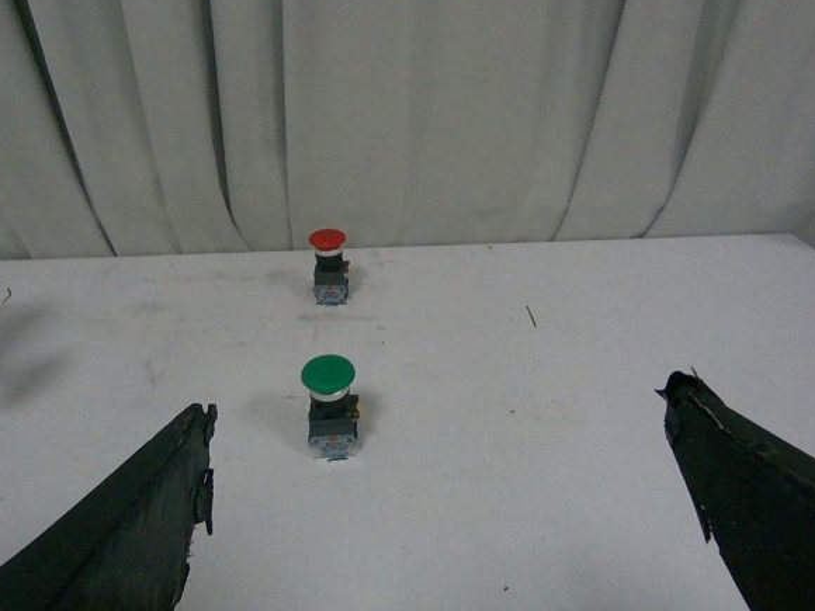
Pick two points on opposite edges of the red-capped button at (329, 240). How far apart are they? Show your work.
True size ≈ 3.7 cm
Endpoints: (309, 240), (344, 240)
Apparent size = 344 - 309 = 35 px
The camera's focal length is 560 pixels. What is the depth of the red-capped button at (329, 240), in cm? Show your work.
Distance = focal length * true size / apparent size = 560 * 3.7 / 35 = 59.2 cm
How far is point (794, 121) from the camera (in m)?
0.619
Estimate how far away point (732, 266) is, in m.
0.663
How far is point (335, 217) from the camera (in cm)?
68.7
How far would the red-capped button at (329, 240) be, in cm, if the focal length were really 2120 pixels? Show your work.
Distance = focal length * true size / apparent size = 2120 * 3.7 / 35 = 224.1 cm
